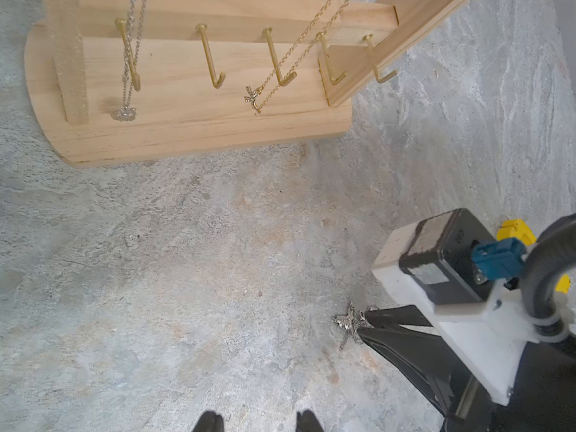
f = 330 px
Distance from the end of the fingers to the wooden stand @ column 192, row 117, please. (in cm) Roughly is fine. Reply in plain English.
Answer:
Measured at the fingertips, my distance to the wooden stand is 20 cm.
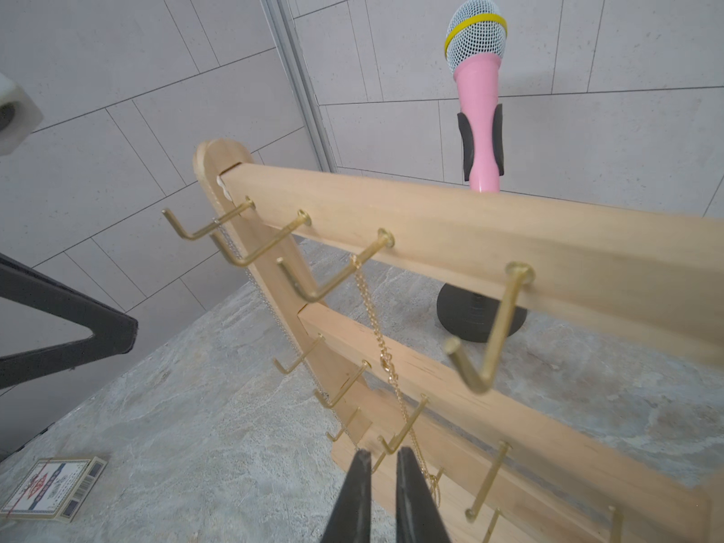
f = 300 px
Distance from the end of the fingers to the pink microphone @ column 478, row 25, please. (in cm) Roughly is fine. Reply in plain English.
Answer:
Measured at the fingertips, my distance to the pink microphone @ column 478, row 25 is 30 cm.
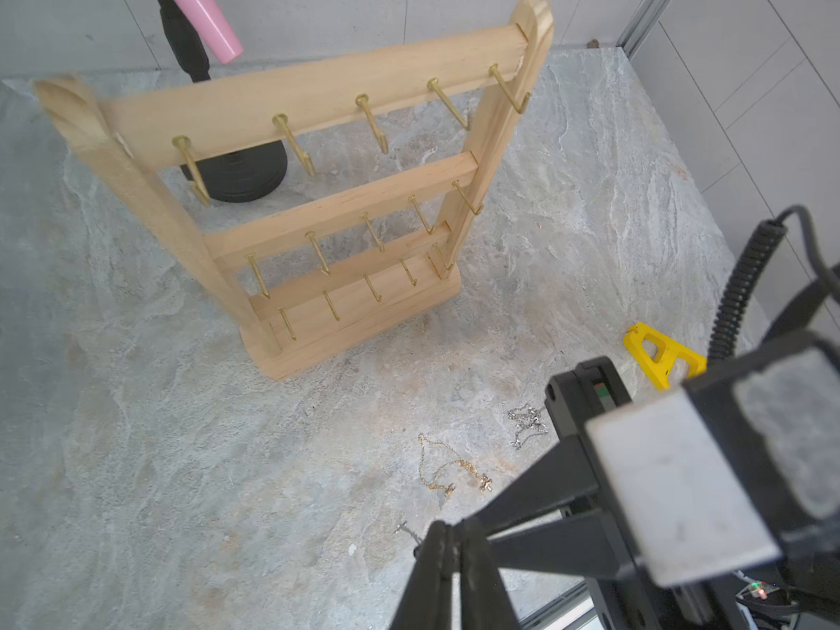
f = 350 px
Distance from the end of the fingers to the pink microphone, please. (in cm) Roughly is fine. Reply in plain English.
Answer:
Measured at the fingertips, my distance to the pink microphone is 36 cm.
